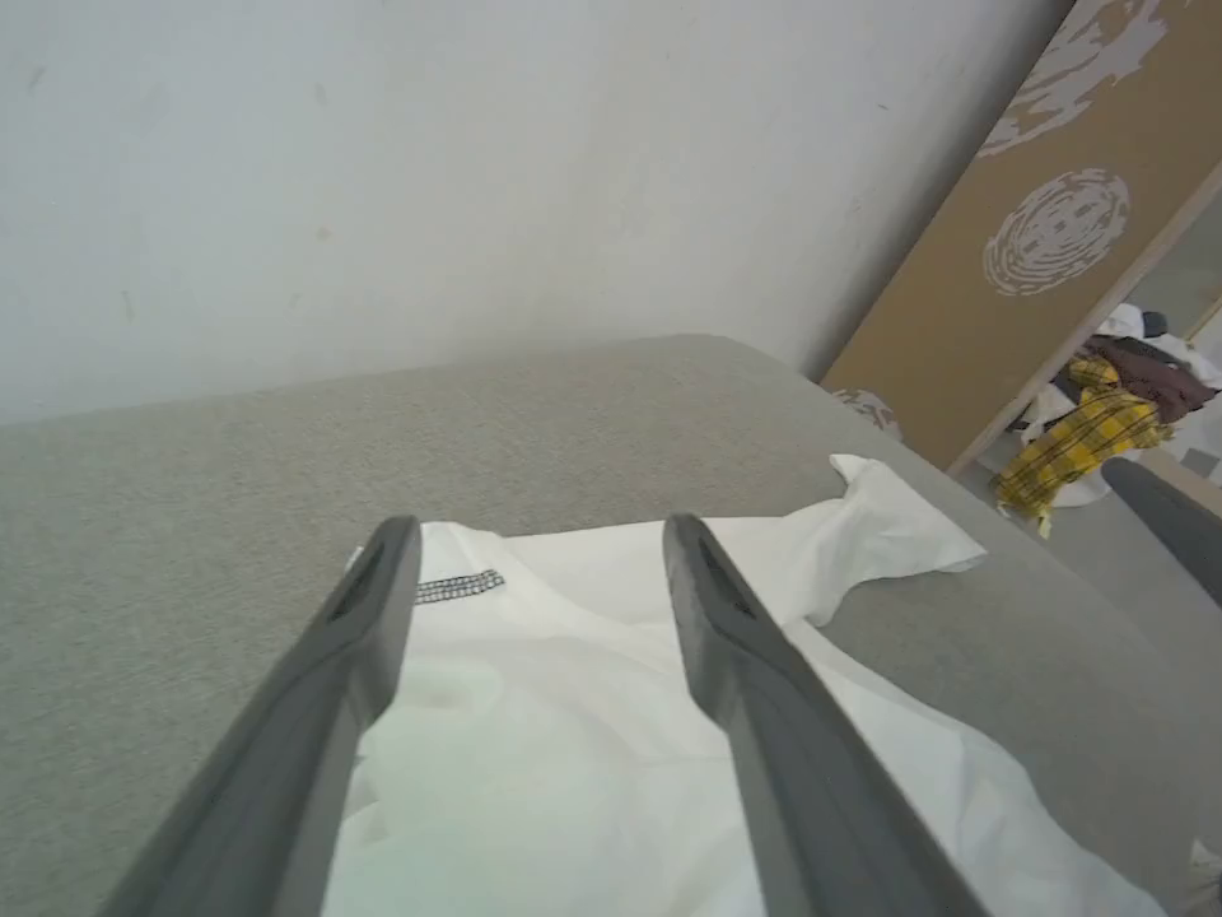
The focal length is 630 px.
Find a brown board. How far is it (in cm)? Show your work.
Pixel: (1026, 255)
Endpoints: (1001, 120), (1151, 245)
Apparent span = sqrt((1151 - 1001)**2 + (245 - 120)**2) = 195 px
True span ~ 21.9 cm
Depth = focal length * true span / apparent span = 630 * 21.9 / 195 = 70.8 cm
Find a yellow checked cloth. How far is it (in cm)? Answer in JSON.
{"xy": [1077, 440], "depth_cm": 102.3}
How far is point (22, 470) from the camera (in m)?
0.255
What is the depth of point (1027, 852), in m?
0.239
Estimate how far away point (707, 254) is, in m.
0.676
